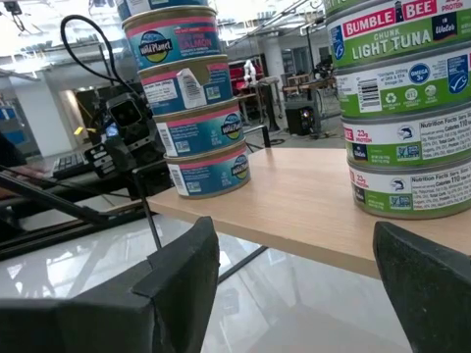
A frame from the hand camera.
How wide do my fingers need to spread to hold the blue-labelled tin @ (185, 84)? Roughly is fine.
The blue-labelled tin @ (185, 84): about 0.04 metres.
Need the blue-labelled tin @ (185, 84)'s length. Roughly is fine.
That's around 0.08 metres.
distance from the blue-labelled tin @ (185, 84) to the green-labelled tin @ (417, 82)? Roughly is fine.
That's roughly 0.19 metres.
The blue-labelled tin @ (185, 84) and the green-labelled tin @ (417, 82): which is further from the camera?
Looks like the blue-labelled tin.
